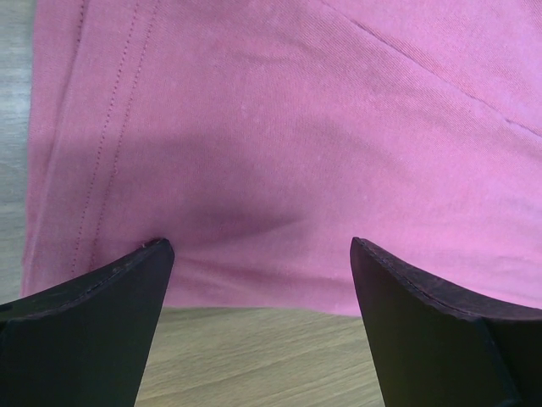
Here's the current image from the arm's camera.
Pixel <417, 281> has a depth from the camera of four inches.
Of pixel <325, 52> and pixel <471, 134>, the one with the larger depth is pixel <471, 134>.
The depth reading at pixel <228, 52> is five inches.
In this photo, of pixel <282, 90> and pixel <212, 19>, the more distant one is pixel <282, 90>.
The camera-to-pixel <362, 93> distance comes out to six inches.
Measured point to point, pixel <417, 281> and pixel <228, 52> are four inches apart.
